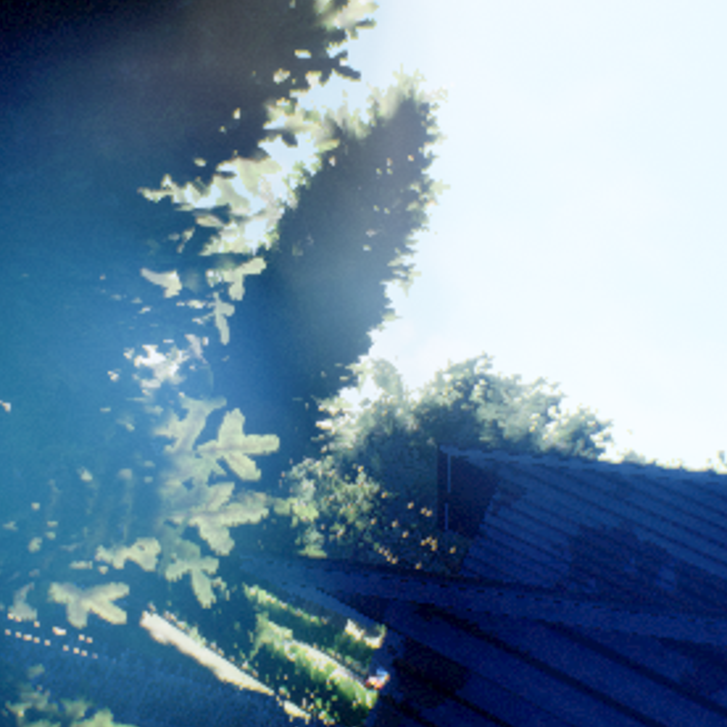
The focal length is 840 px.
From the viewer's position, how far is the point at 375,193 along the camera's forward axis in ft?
113

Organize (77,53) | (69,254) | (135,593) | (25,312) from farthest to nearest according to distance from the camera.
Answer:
(135,593) > (77,53) > (69,254) > (25,312)

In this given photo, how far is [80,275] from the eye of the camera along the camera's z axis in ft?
16.5

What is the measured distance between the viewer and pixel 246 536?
31.4 m

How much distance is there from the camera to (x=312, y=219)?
3464 centimetres

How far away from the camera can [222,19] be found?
6.00 metres

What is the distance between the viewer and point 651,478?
1653 centimetres

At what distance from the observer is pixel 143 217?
5.45 m

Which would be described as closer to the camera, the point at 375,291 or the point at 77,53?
the point at 77,53

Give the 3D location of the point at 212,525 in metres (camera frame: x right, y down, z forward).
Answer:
(-1.25, 1.30, 6.78)

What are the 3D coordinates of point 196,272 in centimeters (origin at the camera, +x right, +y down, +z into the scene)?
(-115, -62, 560)

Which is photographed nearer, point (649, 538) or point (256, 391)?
point (649, 538)

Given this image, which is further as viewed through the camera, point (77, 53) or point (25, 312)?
point (77, 53)

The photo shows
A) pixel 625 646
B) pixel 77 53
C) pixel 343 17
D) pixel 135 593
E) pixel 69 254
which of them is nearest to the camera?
pixel 69 254

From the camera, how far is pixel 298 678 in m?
36.3

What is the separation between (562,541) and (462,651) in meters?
10.4

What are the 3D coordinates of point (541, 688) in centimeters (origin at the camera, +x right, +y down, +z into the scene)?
(123, 230, 622)

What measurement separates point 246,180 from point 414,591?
4337 millimetres

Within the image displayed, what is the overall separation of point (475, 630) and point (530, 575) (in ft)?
33.4

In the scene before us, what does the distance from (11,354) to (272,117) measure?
305 cm

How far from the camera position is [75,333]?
478 cm

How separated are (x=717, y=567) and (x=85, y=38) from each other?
47.7 feet

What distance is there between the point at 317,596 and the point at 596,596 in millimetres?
3643
